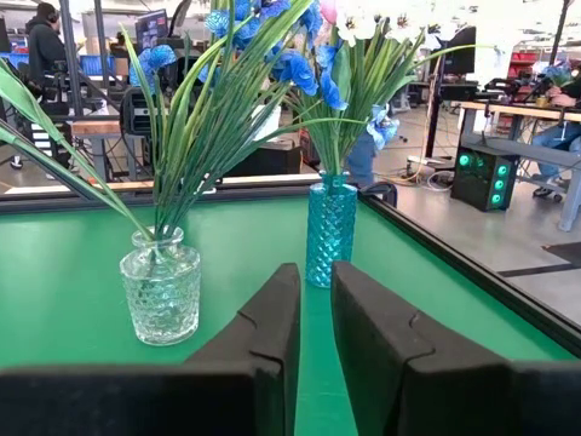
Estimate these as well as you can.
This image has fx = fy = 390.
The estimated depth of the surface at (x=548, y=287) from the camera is 2.17 m.
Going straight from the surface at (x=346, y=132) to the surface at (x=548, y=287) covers 2.29 m.
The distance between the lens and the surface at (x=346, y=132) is 0.37 m.
